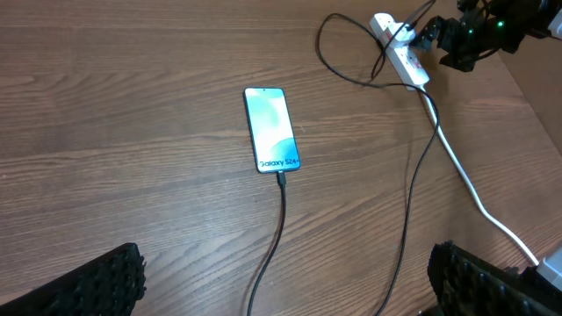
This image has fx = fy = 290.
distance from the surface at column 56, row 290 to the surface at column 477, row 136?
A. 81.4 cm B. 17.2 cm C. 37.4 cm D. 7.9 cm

A. 81.4 cm

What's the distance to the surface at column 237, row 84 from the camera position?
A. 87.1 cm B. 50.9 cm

B. 50.9 cm

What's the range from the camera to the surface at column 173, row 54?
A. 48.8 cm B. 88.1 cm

A. 48.8 cm

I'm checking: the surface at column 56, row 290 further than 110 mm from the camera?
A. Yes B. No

B. No

